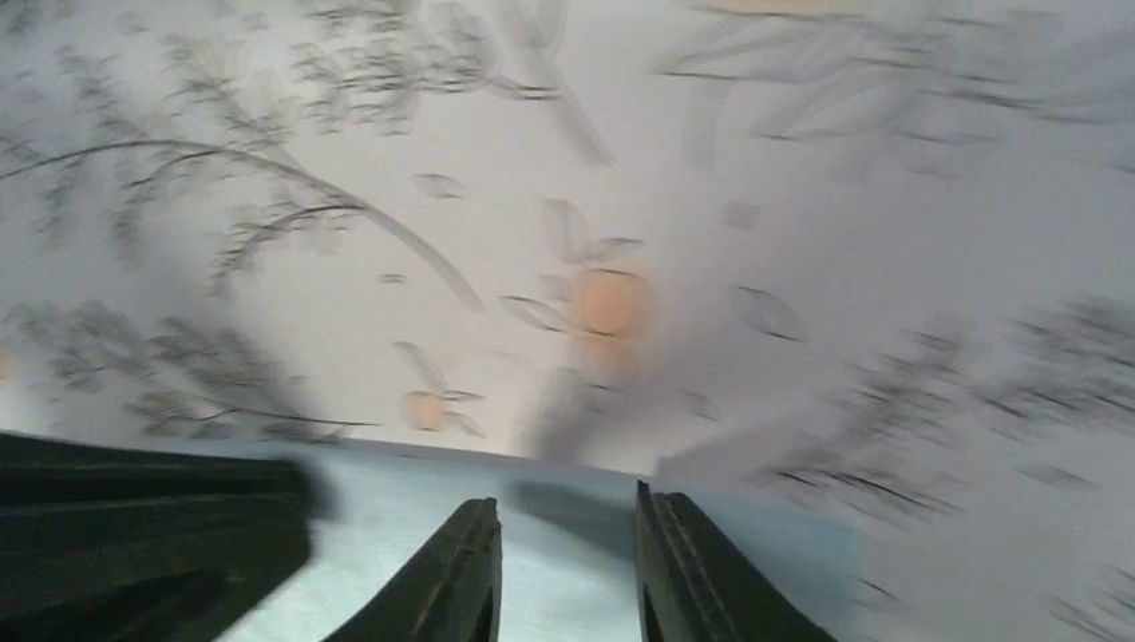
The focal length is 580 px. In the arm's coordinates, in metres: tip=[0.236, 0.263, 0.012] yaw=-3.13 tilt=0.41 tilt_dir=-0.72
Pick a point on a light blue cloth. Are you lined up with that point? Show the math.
Light blue cloth: pixel (569, 601)
Where the gripper would land: (592, 513)
Offset right in the picture ≈ -0.005 m
Offset up in the picture ≈ -0.019 m
Picture right, in the arm's axes = (cos(yaw), sin(yaw)) = (cos(-3.13), sin(-3.13)) = (-1.000, -0.012)
Picture up, in the arm's axes = (-sin(yaw), cos(yaw)) = (0.012, -1.000)
Move = offset right × picture right + offset up × picture up = -0.005 × (-1.000, -0.012) + (-0.019) × (0.012, -1.000) = (0.005, 0.019) m
Goal = tip + move = (0.236, 0.263) + (0.005, 0.019) = (0.241, 0.282) m
Distance to move = √(0.005² + 0.019²) = 0.01965 m
Lined up (within 0.02 m)? 0.01965 < 0.02, so yes
